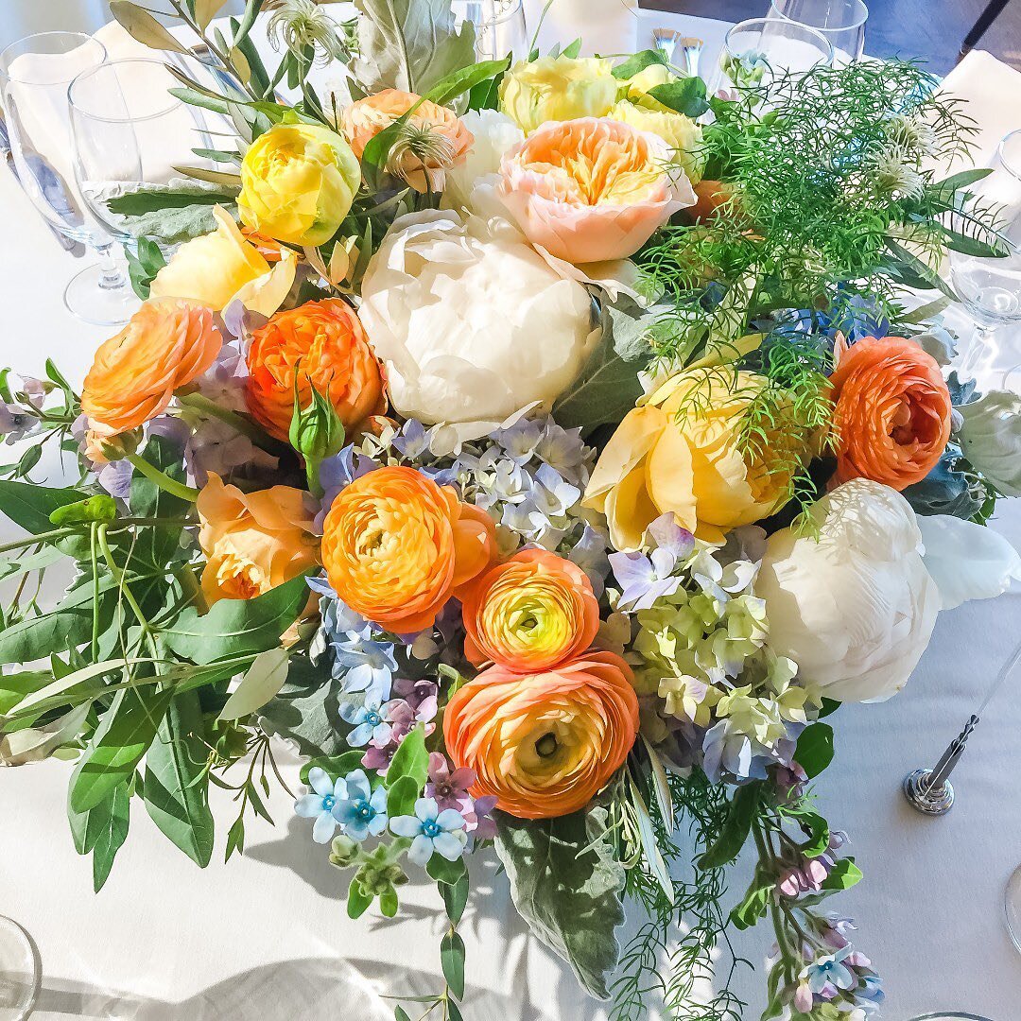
<question>Is the white peony at [472, 321] nearer to the point the photo was taken from than the wine glass at [129, 134]?</question>
<answer>yes</answer>
<question>What distance is there between the white peony at [472, 321] and the wine glass at [129, 134] (centimeters)? Roughly is fine. Just the number.</question>
<answer>33</answer>
<question>Using depth, how far is the spot at [397, 722] from the spot at [818, 660] (centimeters)? Roughly is fine. Just the number.</question>
<answer>18</answer>
